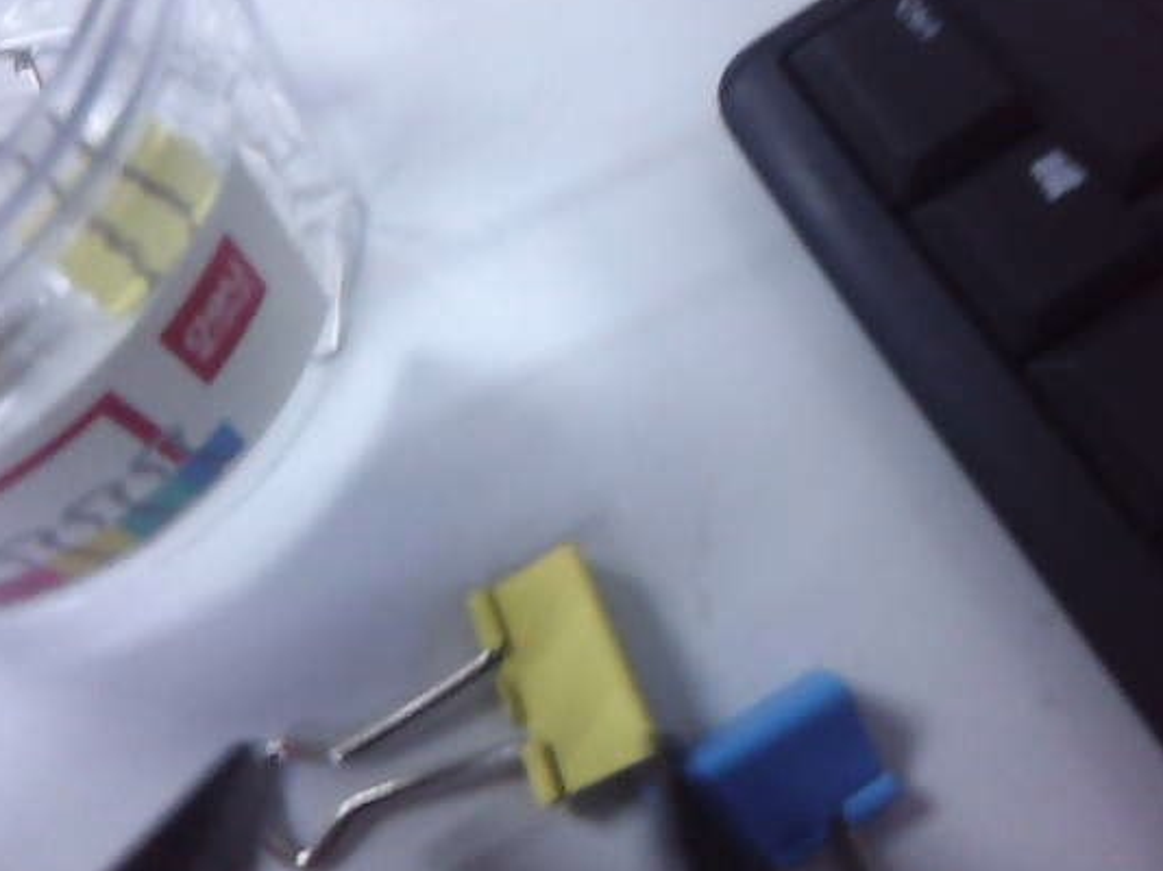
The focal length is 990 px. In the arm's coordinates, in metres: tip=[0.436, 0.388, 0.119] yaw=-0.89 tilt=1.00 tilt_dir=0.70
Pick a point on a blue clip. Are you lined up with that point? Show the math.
Blue clip: at (789, 765)
Going straight down, the gripper lands at: (492, 769)
Gap right in the picture ≈ 0.033 m
Gap up in the picture ≈ 0.000 m
Picture right, in the arm's axes = (cos(yaw), sin(yaw)) = (cos(-0.89), sin(-0.89)) = (0.629, -0.777)
Picture up, in the arm's axes = (-sin(yaw), cos(yaw)) = (0.777, 0.629)
Move = gap right · picture right + gap up · picture up = 0.033 · (0.629, -0.777) + 0.000 · (0.777, 0.629) = (0.021, -0.026) m
Goal = tip + move = (0.436, 0.388) + (0.021, -0.026) = (0.457, 0.362) m
Distance to move = √(0.021² + (-0.026)²) = 0.033 m
Lined up (within 0.02 m)? 0.033 ≥ 0.02, so no
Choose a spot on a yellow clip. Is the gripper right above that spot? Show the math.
Yellow clip: at (565, 673)
Going straight down, the gripper lands at: (492, 769)
Gap right in the picture ≈ 0.010 m
Gap up in the picture ≈ 0.009 m
Picture right, in the arm's axes = (cos(yaw), sin(yaw)) = (cos(-0.89), sin(-0.89)) = (0.629, -0.777)
Picture up, in the arm's axes = (-sin(yaw), cos(yaw)) = (0.777, 0.629)
Move = gap right · picture right + gap up · picture up = 0.010 · (0.629, -0.777) + 0.009 · (0.777, 0.629) = (0.013, -0.002) m
Goal = tip + move = (0.436, 0.388) + (0.013, -0.002) = (0.449, 0.386) m
Distance to move = √(0.013² + (-0.002)²) = 0.013 m
Lined up (within 0.02 m)? 0.013 < 0.02, so yes
